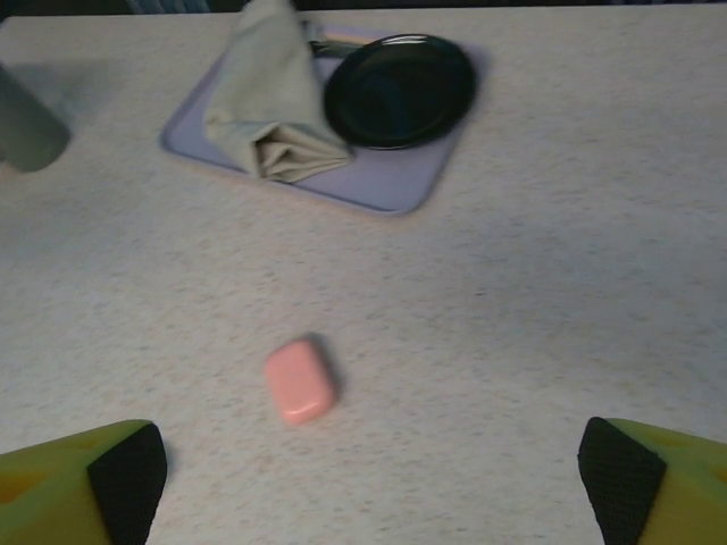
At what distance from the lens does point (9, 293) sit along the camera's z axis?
434mm

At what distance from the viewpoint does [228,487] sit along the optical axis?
31.1 cm

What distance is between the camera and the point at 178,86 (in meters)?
0.53

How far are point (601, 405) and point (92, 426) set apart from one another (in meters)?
0.38

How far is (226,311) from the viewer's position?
37.6cm

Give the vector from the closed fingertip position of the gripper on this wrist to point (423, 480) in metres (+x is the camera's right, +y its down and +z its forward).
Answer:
(0.036, 0.099, 0.196)

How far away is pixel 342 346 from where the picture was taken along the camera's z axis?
1.122 feet

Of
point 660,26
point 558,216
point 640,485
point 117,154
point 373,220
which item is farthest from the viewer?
point 117,154

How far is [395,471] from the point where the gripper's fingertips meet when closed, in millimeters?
224

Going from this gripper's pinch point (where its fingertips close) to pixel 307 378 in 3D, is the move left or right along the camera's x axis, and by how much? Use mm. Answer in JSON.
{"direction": "left", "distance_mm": 42}

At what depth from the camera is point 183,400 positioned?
347 mm

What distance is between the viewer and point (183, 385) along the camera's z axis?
0.35 m

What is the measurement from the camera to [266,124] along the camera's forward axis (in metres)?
0.38

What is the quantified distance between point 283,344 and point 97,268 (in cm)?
21.7

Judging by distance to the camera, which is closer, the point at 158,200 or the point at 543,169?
the point at 543,169

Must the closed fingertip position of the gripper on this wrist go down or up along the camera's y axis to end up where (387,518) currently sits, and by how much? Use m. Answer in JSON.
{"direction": "down", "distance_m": 0.120}

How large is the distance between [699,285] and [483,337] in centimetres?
15.5

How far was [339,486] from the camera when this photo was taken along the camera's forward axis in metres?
0.30

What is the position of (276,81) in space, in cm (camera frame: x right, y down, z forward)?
(-9.3, -20.5, 46.3)

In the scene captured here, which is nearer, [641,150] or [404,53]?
[641,150]

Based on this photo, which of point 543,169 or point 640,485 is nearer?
point 640,485

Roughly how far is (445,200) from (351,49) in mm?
226

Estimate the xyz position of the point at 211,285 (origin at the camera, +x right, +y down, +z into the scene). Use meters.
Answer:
(-0.135, 0.007, 0.391)

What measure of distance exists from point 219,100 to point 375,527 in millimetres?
401

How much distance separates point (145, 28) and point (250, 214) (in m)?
0.39

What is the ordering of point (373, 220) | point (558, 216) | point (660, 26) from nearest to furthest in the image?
1. point (558, 216)
2. point (373, 220)
3. point (660, 26)

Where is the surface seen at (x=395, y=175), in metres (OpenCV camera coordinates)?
(0.028, -0.092, 0.402)
